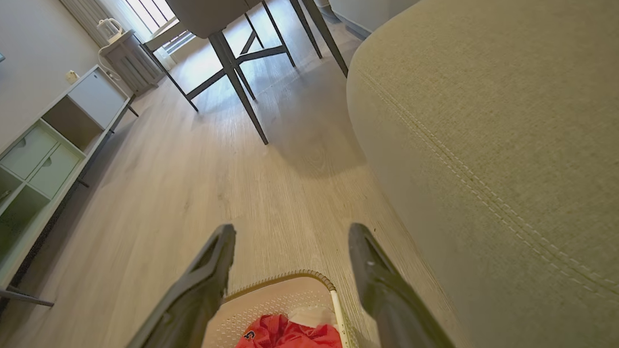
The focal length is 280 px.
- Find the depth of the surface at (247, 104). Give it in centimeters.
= 106.2
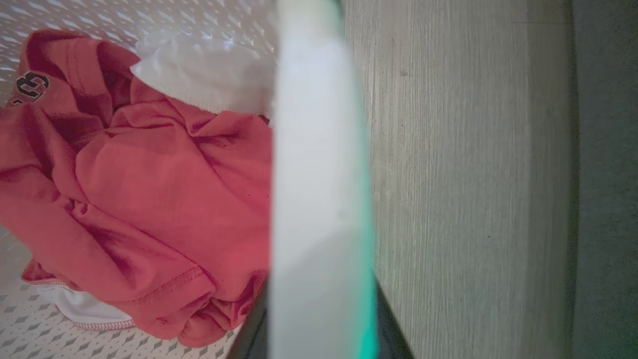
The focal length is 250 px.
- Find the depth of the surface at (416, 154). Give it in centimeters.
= 22.9
